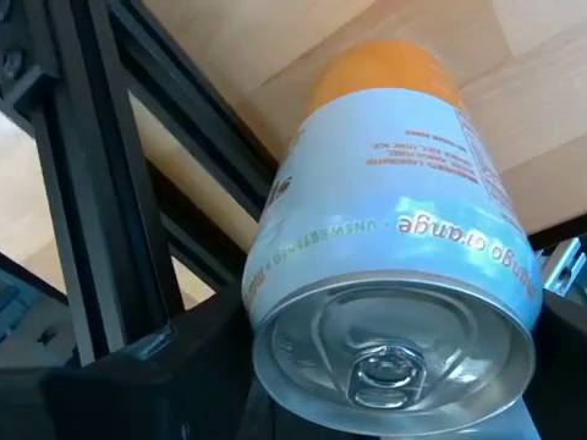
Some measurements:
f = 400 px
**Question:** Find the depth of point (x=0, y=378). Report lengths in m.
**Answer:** 0.038 metres

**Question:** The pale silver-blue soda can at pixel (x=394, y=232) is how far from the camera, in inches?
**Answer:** 2.7 inches

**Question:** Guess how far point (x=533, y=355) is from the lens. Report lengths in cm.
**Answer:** 7.1 centimetres

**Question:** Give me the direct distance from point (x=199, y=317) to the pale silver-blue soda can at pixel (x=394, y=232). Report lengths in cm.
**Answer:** 4.1 centimetres

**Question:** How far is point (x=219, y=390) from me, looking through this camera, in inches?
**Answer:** 2.9 inches

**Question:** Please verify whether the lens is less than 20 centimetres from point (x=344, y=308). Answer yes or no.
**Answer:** yes

